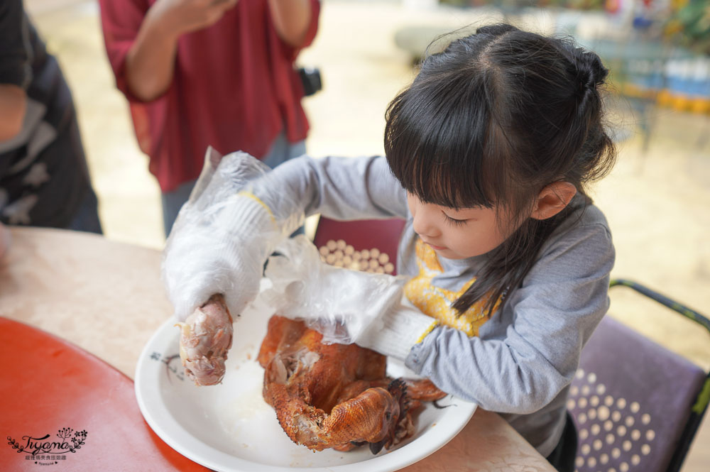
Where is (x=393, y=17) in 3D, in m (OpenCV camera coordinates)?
(0.52, -2.94, 7.52)

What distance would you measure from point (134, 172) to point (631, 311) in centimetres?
313

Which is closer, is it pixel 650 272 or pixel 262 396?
pixel 262 396

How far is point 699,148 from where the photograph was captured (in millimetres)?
4254

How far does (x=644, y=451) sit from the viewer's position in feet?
3.58

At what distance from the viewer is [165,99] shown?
1442 mm

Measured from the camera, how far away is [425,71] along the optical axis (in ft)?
2.53

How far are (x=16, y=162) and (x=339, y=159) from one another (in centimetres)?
102

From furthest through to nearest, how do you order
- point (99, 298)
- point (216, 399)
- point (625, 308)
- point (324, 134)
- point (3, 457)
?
1. point (324, 134)
2. point (625, 308)
3. point (99, 298)
4. point (216, 399)
5. point (3, 457)

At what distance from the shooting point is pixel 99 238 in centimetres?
131

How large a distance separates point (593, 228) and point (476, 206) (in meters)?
0.22

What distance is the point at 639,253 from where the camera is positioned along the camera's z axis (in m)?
3.04

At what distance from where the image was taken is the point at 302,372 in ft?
2.73

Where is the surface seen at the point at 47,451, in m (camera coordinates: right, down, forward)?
(-0.43, 0.30, 0.77)

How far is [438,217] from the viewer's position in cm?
78

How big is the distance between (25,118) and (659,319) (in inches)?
105

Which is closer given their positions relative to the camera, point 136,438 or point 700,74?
point 136,438

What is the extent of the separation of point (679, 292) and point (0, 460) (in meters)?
2.84

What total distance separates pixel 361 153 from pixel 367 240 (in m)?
2.65

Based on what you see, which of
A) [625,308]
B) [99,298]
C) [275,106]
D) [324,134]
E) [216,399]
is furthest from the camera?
[324,134]

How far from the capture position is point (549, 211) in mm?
791

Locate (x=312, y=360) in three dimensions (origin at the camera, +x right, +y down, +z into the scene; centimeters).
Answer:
(-6, 19, 84)

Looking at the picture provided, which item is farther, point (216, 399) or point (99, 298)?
point (99, 298)
